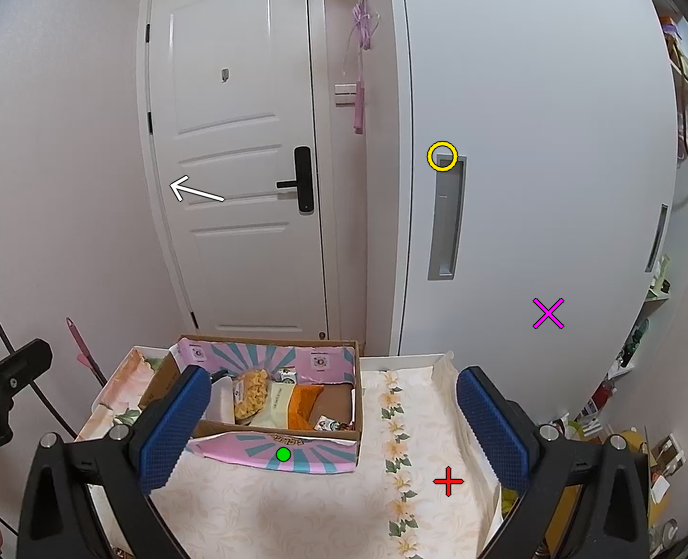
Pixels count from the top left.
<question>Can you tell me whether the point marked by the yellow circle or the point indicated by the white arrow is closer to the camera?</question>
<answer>The point marked by the yellow circle</answer>
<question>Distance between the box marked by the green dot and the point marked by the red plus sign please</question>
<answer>About 9.1 inches</answer>
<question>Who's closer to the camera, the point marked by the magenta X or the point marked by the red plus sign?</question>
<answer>The point marked by the red plus sign</answer>
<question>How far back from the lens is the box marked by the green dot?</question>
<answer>About 12.9 inches</answer>
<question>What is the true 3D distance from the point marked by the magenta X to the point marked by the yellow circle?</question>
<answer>About 15.9 inches</answer>
